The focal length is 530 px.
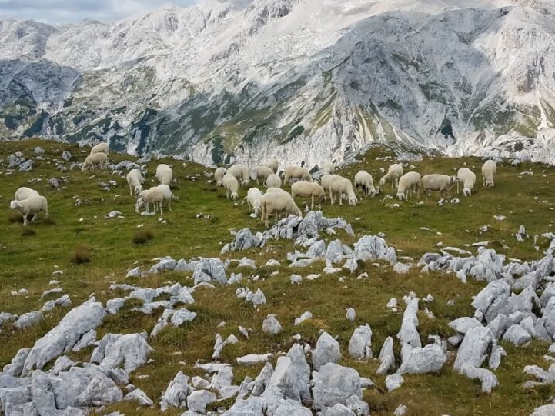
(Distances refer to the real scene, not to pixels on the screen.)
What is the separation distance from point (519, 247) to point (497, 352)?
1984 centimetres

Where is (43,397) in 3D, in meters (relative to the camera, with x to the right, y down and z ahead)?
(-5.64, 4.55, 13.35)

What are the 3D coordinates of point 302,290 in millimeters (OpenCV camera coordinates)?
(1051, 3301, 21765)

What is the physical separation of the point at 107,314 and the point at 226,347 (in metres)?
5.32

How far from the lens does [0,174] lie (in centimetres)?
6208

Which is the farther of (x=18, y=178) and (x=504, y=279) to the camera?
(x=18, y=178)

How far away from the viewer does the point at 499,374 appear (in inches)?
585

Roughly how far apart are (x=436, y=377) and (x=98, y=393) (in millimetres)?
8946

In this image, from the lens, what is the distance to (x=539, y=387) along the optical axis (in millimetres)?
13882

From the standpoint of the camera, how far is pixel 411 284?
72.5ft

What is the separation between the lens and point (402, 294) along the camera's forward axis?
68.0ft

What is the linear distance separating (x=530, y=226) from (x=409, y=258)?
1756cm

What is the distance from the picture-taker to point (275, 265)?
25.7m

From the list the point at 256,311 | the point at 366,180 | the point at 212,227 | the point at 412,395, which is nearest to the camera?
the point at 412,395

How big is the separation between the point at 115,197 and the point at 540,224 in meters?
37.8

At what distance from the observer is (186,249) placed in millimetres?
33987

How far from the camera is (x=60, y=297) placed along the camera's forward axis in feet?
71.7

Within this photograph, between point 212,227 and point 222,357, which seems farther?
point 212,227

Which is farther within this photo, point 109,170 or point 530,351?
point 109,170

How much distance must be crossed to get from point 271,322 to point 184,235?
71.1 feet

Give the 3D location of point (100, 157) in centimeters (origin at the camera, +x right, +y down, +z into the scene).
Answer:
(-2166, -630, 6576)

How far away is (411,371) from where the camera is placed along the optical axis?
15.3m

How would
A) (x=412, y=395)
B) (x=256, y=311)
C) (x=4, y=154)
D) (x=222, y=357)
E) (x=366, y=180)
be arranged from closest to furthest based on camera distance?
(x=412, y=395), (x=222, y=357), (x=256, y=311), (x=366, y=180), (x=4, y=154)
